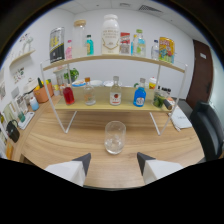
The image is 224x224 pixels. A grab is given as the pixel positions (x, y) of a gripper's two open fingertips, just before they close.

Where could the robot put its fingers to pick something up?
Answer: [[102, 133], [128, 134]]

